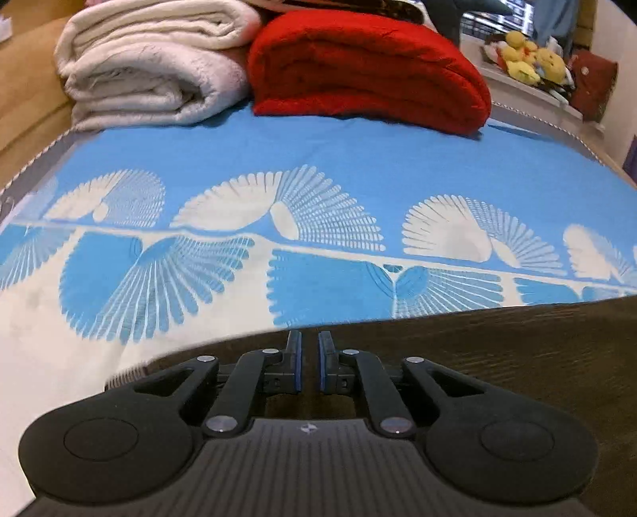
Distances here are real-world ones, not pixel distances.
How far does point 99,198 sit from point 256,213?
305mm

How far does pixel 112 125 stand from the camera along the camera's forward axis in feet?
2.012

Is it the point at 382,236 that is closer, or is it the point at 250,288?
the point at 250,288

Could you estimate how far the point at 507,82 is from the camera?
0.852 meters

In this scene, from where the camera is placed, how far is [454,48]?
1.662ft

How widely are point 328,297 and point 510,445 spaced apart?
0.846 ft

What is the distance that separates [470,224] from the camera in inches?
15.49

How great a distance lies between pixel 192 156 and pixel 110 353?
39.3 centimetres

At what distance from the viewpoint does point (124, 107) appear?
57.9 centimetres

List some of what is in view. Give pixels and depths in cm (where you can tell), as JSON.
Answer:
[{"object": "red blanket", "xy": [366, 67], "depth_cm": 50.8}, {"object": "pants", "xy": [497, 350]}]

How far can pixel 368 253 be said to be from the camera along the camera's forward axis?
34.4 centimetres

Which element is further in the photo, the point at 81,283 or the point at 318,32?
the point at 318,32

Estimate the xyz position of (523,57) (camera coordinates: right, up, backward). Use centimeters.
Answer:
(97.3, 96.6, -83.0)

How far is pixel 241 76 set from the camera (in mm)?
571

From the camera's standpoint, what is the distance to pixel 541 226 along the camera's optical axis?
1.332 ft

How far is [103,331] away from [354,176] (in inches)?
16.20

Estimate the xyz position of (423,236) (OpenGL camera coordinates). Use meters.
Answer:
(0.146, 0.040, -0.370)

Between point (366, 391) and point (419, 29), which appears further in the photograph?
point (419, 29)
